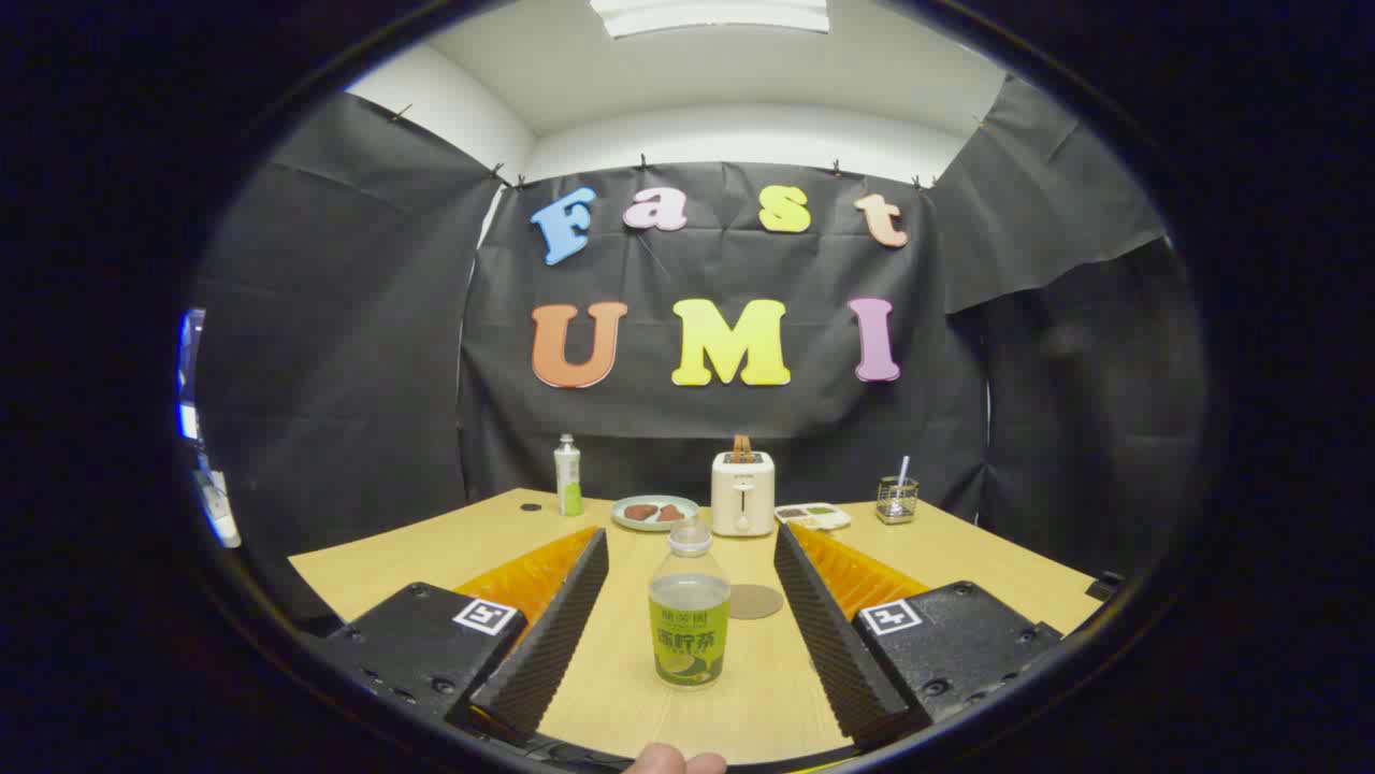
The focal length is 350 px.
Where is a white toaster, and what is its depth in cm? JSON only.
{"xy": [742, 492], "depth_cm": 61.9}
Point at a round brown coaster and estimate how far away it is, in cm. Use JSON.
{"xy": [754, 601], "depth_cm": 35.8}
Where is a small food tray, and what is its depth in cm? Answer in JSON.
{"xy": [813, 516], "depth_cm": 67.7}
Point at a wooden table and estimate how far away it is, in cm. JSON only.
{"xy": [430, 554], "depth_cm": 36.3}
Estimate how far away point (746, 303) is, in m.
1.00
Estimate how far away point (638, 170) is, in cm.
105.2
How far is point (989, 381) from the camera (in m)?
0.86
